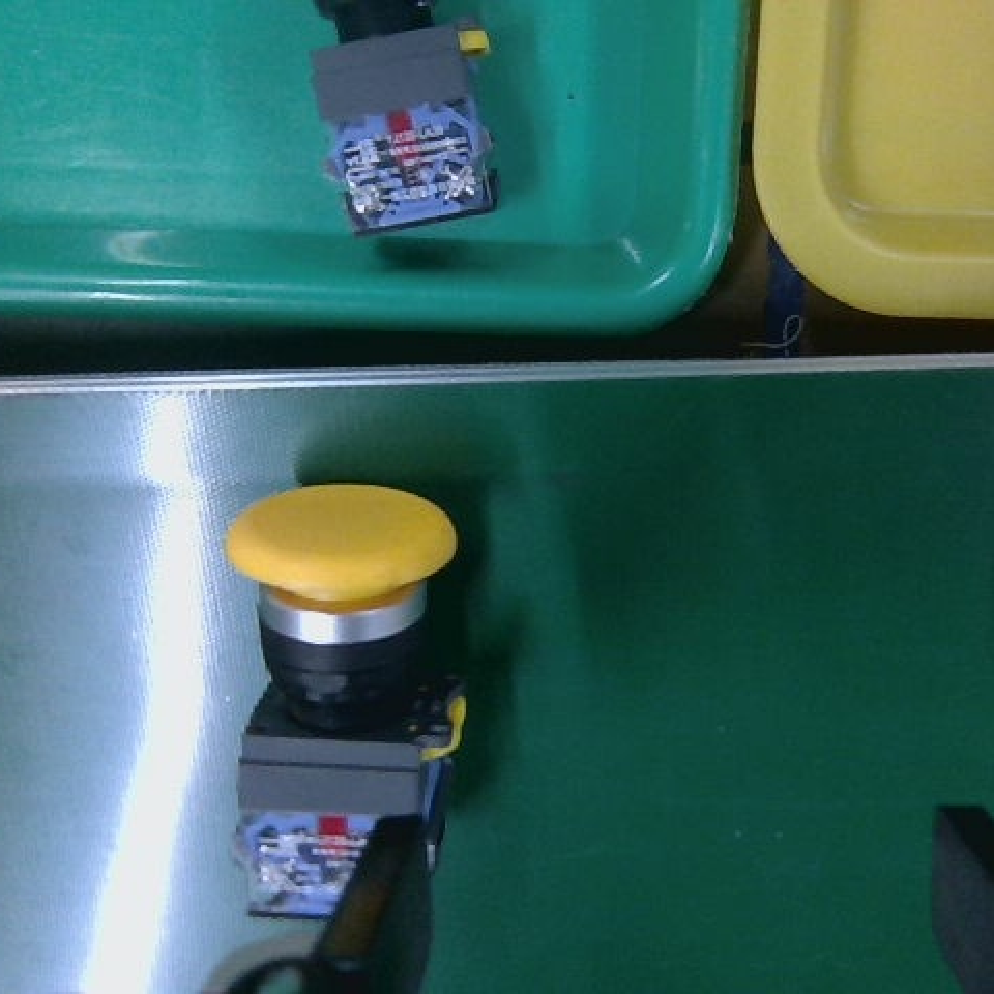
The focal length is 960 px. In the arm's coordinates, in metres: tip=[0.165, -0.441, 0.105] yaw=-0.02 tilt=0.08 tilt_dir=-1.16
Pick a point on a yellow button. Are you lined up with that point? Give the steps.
Yellow button: pixel (326, 543)
Going straight down, the gripper lands at: (654, 736)
Offset right in the image ~ -0.058 m
Offset up in the image ~ 0.049 m
Image right, in the arm's axes = (cos(yaw), sin(yaw)) = (cos(-0.02), sin(-0.02)) = (1.000, -0.020)
Image up, in the arm's axes = (-sin(yaw), cos(yaw)) = (0.020, 1.000)
Move = offset right * image right + offset up * image up = -0.058 * (1.000, -0.020) + 0.049 * (0.020, 1.000) = (-0.057, 0.050) m
Target = tip + move = (0.165, -0.441) + (-0.057, 0.050) = (0.108, -0.391) m
Distance to move = sqrt((-0.057)**2 + 0.050**2) = 0.076 m
Lined up (within 0.02 m)? 0.076 >= 0.02, so no
